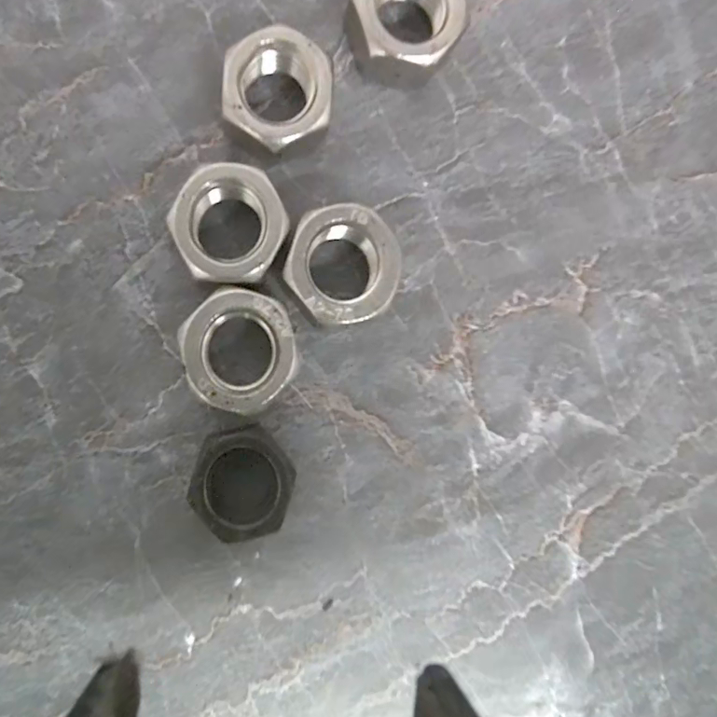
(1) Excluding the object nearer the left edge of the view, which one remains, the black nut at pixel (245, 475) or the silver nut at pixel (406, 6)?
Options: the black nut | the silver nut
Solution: the silver nut
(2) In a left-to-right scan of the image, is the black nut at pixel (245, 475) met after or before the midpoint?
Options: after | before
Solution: before
